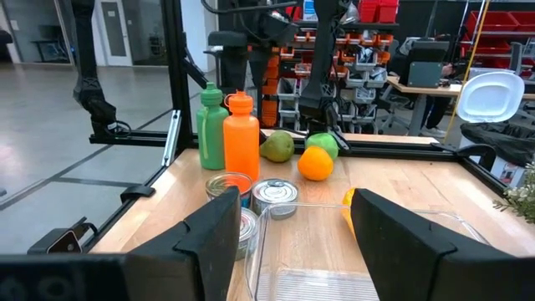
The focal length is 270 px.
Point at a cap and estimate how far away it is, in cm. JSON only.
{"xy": [211, 94], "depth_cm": 57.0}
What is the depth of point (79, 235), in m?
0.386
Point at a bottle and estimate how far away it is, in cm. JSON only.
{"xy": [212, 114], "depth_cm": 57.7}
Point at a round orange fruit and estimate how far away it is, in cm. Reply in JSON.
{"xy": [314, 163], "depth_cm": 56.9}
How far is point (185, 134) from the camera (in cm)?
72.1
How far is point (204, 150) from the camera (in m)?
0.602
